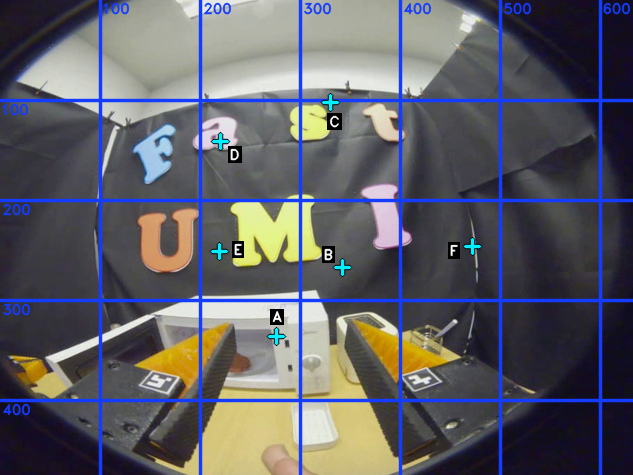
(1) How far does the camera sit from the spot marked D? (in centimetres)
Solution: 88.8 centimeters
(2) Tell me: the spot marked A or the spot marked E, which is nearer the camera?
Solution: the spot marked A
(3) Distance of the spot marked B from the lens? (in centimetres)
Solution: 88.0 centimeters
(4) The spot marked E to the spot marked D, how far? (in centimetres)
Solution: 58.9 centimeters
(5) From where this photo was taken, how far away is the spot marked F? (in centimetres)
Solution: 88.9 centimeters
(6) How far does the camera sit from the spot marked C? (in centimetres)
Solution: 99.0 centimeters
